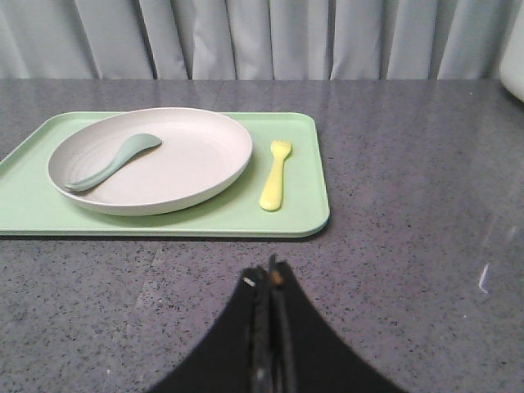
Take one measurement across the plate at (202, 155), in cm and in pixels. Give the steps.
Physical span ~ 21.6 cm
Opposite edges: (50, 178), (252, 144)
Span in the image = sqrt((252 - 50)**2 + (178 - 144)**2) = 205 px
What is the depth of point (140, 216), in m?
0.403
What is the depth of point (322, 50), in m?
0.702
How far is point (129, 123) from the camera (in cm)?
54.3
